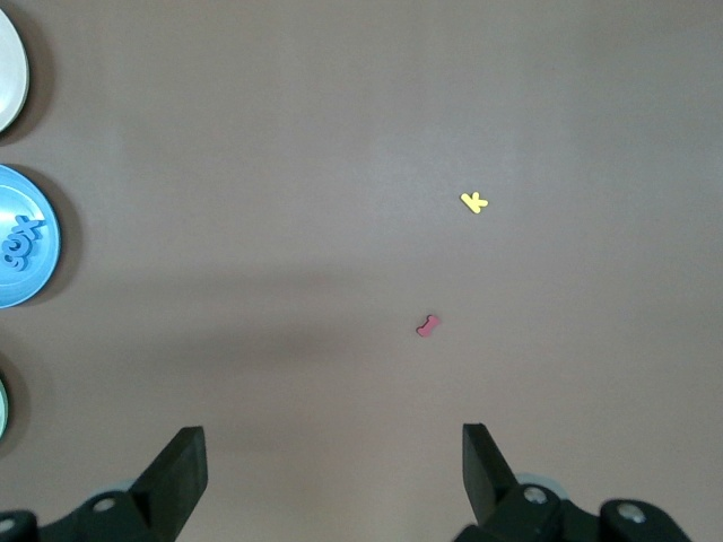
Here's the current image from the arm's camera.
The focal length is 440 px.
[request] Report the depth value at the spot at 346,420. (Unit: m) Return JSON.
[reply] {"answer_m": 0.637}
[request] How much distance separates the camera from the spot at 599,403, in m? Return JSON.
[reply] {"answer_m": 0.638}
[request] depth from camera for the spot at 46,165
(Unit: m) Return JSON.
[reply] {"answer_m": 0.588}
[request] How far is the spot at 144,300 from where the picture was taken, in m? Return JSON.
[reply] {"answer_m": 0.613}
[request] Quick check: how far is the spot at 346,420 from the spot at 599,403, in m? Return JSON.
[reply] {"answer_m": 0.373}
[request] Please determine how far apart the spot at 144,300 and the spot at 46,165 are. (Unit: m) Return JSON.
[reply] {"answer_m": 0.223}
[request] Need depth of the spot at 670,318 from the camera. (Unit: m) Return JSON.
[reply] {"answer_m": 0.623}
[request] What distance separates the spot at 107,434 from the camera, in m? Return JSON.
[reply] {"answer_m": 0.637}
